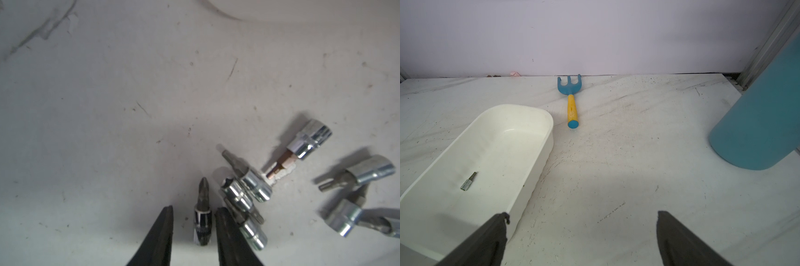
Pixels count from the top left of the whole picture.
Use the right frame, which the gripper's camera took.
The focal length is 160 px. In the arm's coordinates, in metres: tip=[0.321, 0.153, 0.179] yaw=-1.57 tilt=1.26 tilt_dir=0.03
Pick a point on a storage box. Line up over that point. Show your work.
Storage box: at (539, 163)
Spot straight below the gripper: (590, 265)
Offset right in the image ~ -0.079 m
Offset up in the image ~ 0.117 m
Image right, in the arm's axes = (cos(yaw), sin(yaw)) = (cos(-1.57), sin(-1.57)) = (0.001, -1.000)
Image up, in the arm's axes = (-sin(yaw), cos(yaw)) = (1.000, 0.001)
Move = offset right * image right + offset up * image up = -0.079 * (0.001, -1.000) + 0.117 * (1.000, 0.001) = (0.117, 0.079) m
Target = tip + move = (0.321, 0.153) + (0.117, 0.079) = (0.438, 0.232) m
Distance to move = sqrt(0.117**2 + 0.079**2) = 0.141 m
Lined up to begin with (within 0.02 m)? 0.141 >= 0.02, so no
